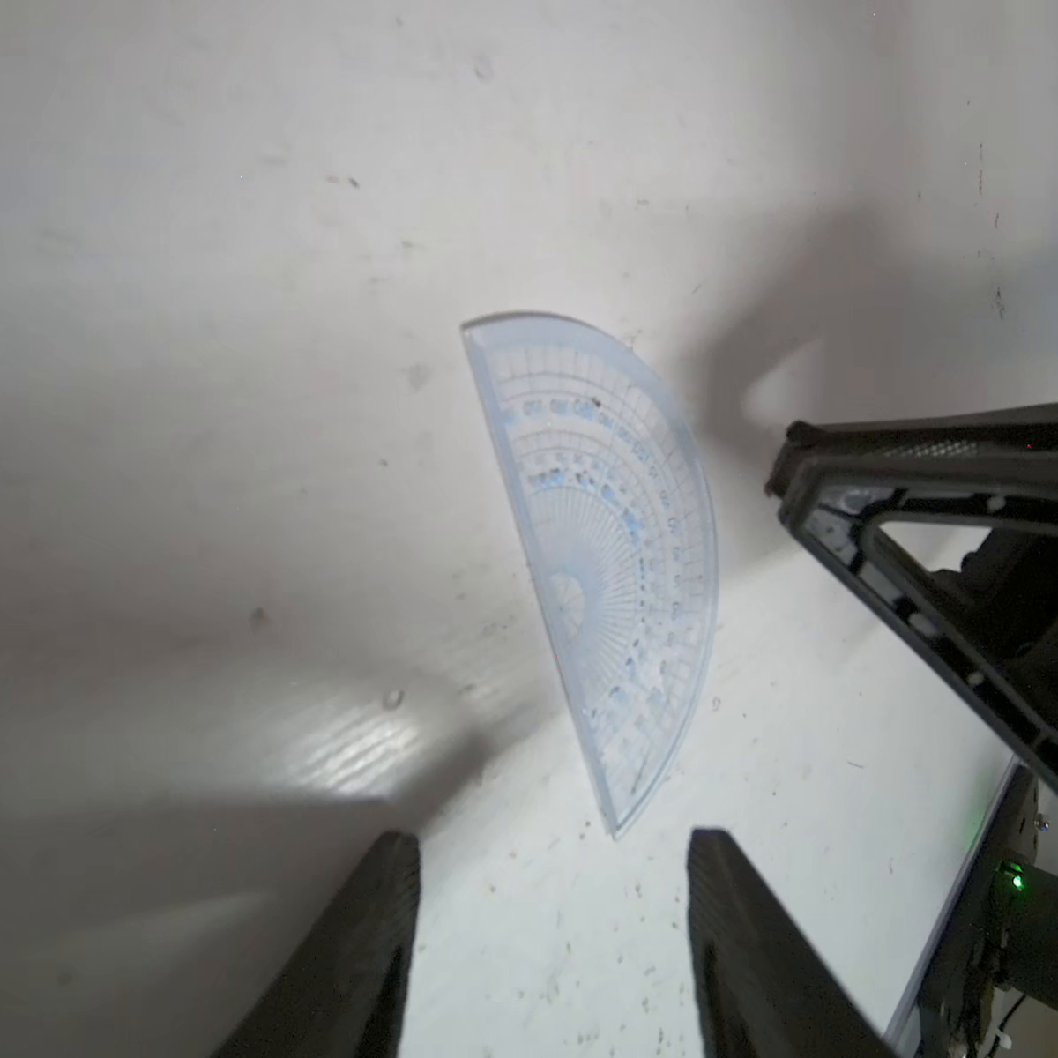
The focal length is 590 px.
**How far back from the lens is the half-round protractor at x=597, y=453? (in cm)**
approx. 12.2 cm

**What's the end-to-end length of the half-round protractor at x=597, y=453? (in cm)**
approx. 9.9 cm

